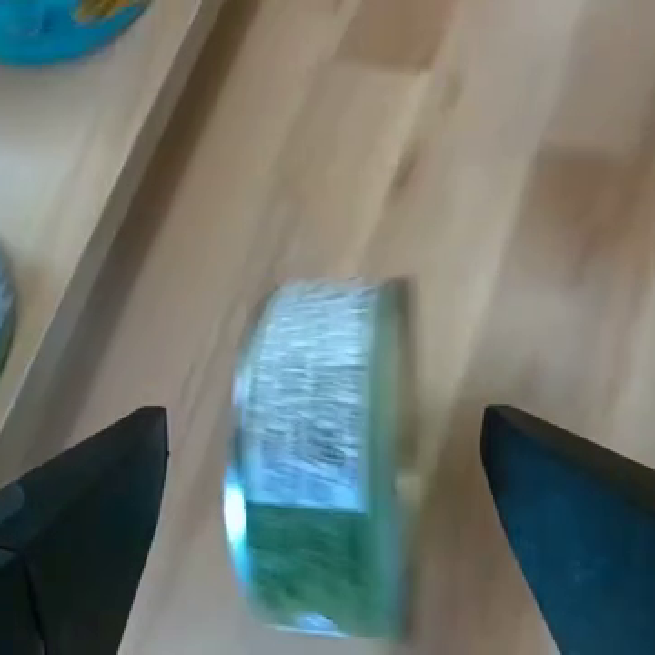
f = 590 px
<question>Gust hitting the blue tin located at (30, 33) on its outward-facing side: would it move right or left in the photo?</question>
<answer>right</answer>
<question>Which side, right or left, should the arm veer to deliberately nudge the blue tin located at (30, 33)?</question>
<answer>left</answer>
